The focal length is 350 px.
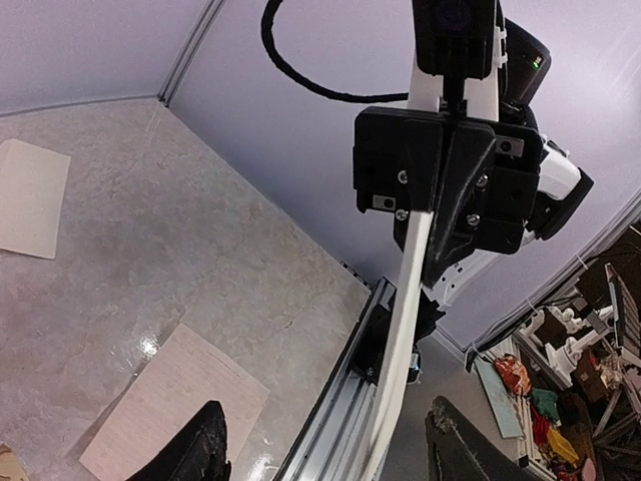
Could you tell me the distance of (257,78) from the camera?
752 mm

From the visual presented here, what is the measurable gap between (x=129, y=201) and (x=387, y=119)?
0.475 metres

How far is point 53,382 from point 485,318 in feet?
2.695

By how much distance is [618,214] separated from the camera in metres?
0.569

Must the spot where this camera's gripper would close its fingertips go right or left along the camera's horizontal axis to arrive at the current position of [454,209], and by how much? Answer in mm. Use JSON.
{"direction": "right", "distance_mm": 54}

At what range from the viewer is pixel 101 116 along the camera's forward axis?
59.3 cm

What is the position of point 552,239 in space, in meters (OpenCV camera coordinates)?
(0.494, -0.003, 0.648)

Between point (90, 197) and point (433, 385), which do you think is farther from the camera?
point (433, 385)

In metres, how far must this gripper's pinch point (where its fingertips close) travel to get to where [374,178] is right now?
0.121

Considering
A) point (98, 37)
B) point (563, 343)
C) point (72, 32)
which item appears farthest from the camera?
point (563, 343)

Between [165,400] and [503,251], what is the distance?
0.347 meters

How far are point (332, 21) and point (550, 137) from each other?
20.10 inches

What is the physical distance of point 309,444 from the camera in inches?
15.81

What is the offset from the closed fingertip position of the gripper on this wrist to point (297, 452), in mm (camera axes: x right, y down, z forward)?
(-30, 210, 289)

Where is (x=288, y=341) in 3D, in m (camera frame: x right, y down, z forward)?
(-0.048, 0.149, 0.512)

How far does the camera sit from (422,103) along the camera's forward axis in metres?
0.178

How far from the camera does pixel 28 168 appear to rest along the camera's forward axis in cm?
40.1

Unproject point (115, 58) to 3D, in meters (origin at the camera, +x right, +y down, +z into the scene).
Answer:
(-0.439, -0.389, 0.597)

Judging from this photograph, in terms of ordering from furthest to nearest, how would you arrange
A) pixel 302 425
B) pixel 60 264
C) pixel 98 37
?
1. pixel 98 37
2. pixel 302 425
3. pixel 60 264

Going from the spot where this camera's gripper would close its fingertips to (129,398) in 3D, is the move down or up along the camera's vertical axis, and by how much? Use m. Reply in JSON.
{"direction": "down", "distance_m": 0.111}

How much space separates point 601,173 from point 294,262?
660mm

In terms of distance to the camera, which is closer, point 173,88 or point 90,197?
point 90,197

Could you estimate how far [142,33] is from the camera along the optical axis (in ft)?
1.996

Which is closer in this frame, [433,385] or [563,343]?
[433,385]

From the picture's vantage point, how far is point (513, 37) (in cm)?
18.3

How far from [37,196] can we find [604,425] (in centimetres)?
401.5

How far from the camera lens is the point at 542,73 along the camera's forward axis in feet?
0.645
